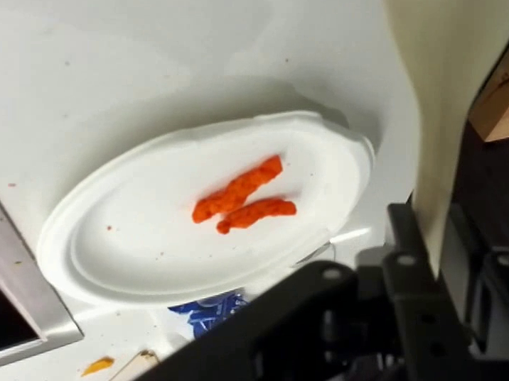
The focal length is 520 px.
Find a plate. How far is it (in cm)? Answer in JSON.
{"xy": [141, 261], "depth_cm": 25.3}
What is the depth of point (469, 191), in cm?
161.2
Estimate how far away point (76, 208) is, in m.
0.181
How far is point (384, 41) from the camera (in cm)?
19.8
